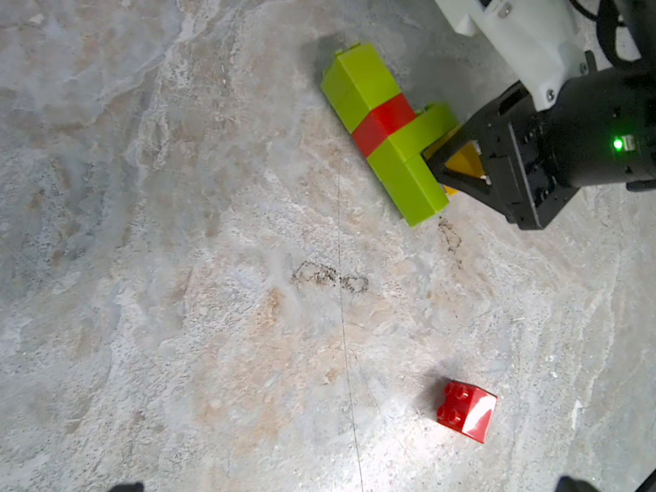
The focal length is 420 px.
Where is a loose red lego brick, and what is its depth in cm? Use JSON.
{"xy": [465, 409], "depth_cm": 28.5}
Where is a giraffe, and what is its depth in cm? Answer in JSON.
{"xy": [388, 131], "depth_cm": 28.6}
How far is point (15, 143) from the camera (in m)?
0.247
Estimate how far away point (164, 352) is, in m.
0.259
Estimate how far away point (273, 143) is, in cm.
29.4
